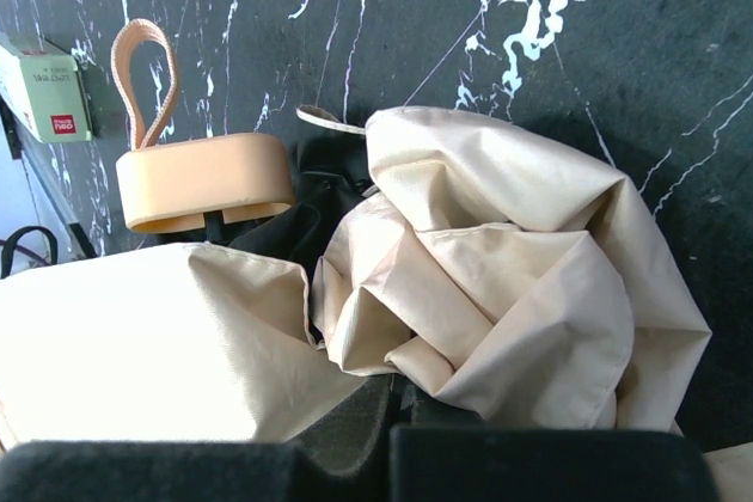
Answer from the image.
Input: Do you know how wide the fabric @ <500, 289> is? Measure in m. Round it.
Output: 0.05 meters
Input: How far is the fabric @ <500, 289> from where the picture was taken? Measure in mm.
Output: 96 millimeters
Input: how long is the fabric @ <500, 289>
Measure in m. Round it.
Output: 0.08 meters
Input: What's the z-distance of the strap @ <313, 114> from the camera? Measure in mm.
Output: 155 millimeters
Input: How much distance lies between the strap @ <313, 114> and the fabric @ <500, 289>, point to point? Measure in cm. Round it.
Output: 9 centimeters
